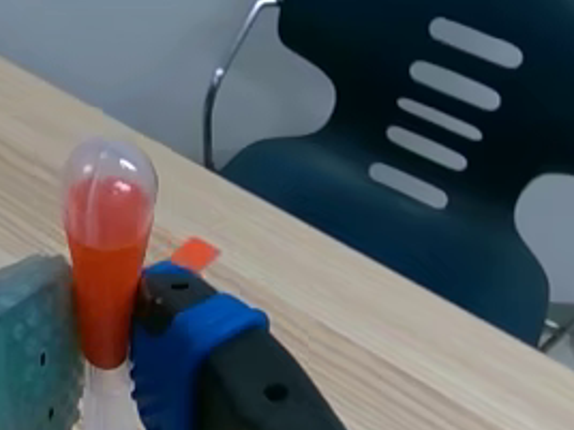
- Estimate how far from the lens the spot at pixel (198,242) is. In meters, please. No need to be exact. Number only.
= 0.47
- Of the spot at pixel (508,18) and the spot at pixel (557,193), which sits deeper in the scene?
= spot at pixel (557,193)
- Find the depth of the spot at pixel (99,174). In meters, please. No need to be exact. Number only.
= 0.09
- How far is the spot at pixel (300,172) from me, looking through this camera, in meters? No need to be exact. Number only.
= 1.10
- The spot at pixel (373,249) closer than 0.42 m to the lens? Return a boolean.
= False
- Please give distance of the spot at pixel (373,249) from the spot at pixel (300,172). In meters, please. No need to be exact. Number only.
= 0.15
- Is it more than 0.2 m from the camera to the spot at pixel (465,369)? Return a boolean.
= True
